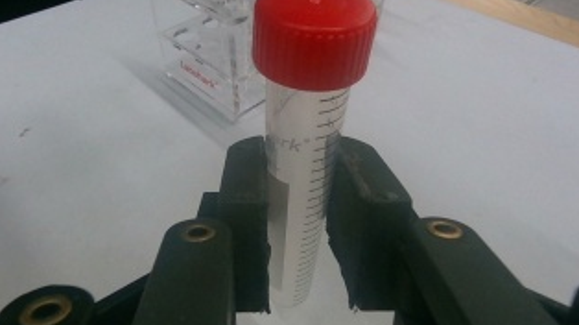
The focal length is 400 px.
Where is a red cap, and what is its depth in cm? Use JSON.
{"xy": [314, 17], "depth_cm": 6.3}
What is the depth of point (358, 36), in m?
0.064
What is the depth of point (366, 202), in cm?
7.8
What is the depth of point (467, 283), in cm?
6.1
